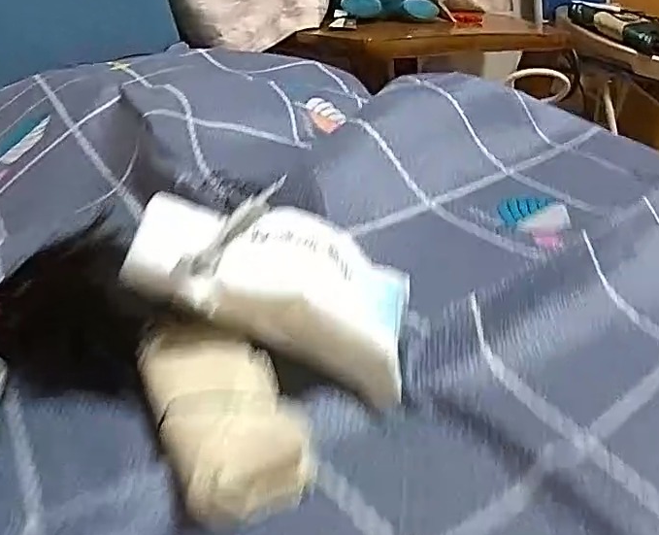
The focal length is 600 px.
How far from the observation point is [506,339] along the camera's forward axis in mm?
261

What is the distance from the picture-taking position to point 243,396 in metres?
0.209

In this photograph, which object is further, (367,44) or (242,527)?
(367,44)

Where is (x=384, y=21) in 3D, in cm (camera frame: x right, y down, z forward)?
(12.0, -44.8, 101.8)

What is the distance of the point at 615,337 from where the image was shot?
0.274 m

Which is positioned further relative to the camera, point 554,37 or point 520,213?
point 554,37

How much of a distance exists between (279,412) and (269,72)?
0.509 meters

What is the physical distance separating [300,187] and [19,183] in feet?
0.948

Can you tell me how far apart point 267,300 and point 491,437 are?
9.9 cm

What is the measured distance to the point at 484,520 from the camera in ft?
0.606

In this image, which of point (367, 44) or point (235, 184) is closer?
point (235, 184)

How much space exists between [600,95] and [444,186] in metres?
1.437

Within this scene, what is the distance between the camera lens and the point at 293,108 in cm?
55.6

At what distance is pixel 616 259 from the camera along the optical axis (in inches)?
12.64

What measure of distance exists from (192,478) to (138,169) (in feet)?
1.050

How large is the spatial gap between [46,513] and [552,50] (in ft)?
3.781

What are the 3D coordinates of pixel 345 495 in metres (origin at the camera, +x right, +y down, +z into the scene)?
(0.007, 0.077, 0.193)

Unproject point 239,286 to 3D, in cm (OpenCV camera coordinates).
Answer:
(-3.3, 0.7, 21.9)

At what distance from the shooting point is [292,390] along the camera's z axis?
23.3 centimetres

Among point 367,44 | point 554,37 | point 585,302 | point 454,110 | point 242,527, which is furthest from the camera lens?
point 554,37

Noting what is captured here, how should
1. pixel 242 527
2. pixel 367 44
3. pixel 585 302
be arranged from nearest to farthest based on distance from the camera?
pixel 242 527
pixel 585 302
pixel 367 44

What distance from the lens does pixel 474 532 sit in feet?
0.592

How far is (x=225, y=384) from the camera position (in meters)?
0.213
